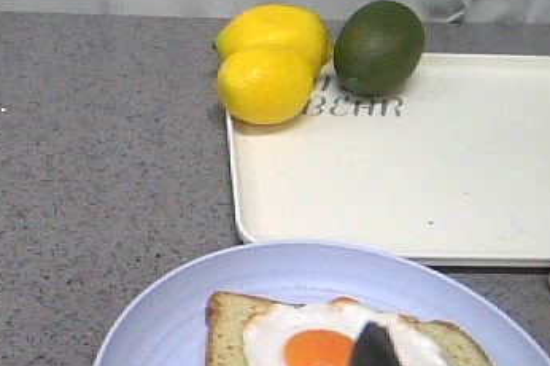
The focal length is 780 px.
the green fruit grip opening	6.4 centimeters
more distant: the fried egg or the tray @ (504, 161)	The tray
